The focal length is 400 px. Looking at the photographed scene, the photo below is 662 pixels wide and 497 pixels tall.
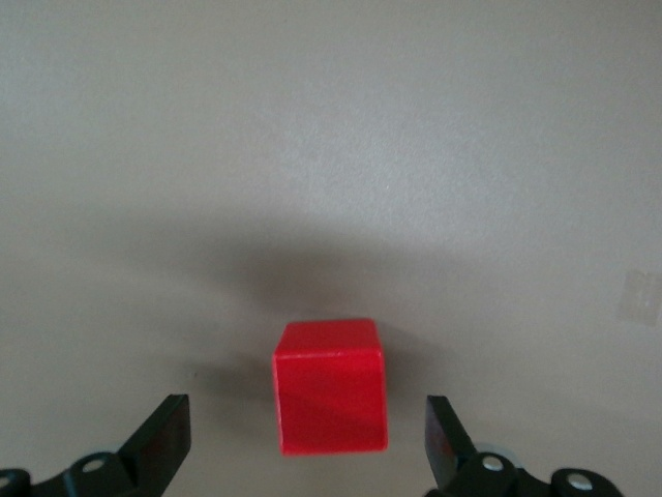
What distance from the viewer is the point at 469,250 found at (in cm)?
21.9

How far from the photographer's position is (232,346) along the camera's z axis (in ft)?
0.746

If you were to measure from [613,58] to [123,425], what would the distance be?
33.8 centimetres

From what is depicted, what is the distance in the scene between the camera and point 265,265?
222mm

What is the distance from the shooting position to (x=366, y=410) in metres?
0.178

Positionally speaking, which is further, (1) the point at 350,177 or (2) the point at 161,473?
(1) the point at 350,177

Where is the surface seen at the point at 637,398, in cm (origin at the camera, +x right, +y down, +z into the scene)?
(17.3, 8.3, 22.7)

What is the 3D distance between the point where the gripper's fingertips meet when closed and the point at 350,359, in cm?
2.6

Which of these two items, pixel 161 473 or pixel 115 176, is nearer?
pixel 161 473

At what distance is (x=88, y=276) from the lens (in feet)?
0.735

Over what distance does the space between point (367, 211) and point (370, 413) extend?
0.334ft

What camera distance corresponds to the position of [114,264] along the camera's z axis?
0.223 metres

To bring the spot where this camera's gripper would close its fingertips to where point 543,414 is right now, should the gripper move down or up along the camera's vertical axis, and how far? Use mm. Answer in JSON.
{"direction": "down", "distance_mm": 31}

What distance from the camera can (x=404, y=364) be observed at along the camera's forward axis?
22.7 centimetres

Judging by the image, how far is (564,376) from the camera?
226 millimetres

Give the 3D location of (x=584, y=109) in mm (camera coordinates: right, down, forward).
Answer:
(132, -76, 209)

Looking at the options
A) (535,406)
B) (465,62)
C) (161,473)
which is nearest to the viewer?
(161,473)

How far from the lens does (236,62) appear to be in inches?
8.24

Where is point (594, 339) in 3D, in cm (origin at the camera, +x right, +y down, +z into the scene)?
(14.6, 4.8, 22.3)

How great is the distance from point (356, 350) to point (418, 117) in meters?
0.124

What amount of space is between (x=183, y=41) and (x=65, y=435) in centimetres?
23.4

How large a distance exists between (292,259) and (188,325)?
0.070 meters

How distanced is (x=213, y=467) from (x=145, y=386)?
63 mm

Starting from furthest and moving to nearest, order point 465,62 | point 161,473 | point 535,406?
point 535,406
point 465,62
point 161,473

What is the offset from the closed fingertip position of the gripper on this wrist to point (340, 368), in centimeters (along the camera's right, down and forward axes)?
(1.3, -1.1, 1.3)

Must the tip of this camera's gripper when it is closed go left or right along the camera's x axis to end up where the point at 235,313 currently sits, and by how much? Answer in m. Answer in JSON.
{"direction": "left", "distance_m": 0.045}
